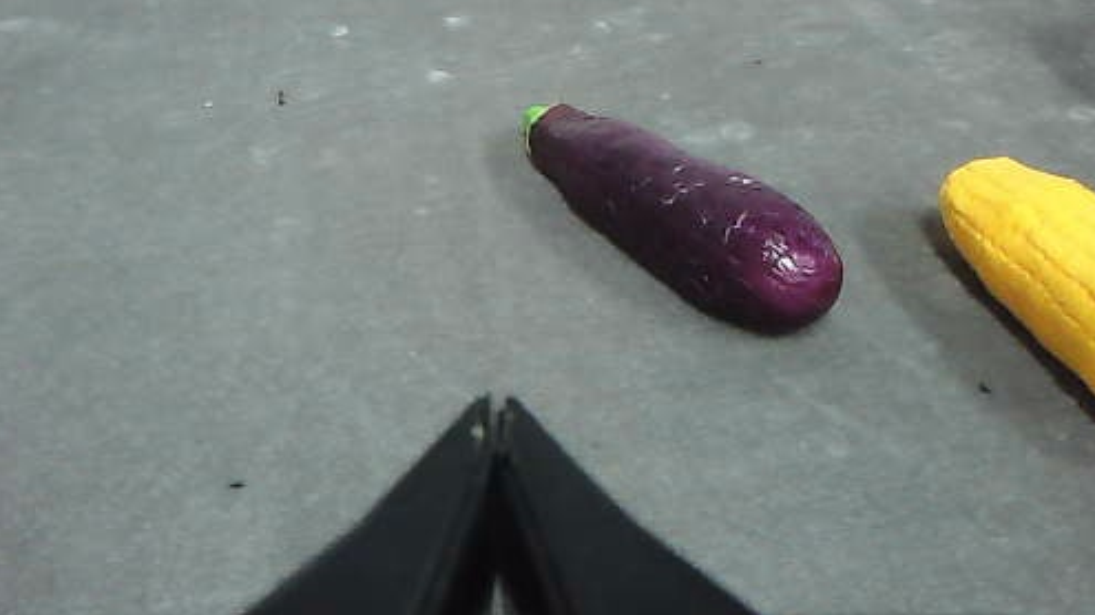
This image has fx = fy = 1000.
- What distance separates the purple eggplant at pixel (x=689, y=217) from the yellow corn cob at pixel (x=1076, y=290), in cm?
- 11.1 centimetres
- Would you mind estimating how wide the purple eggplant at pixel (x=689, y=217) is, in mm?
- 42 millimetres
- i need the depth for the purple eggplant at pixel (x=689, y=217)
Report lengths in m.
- 0.325 metres
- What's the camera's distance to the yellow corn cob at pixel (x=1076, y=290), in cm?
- 28.7 centimetres
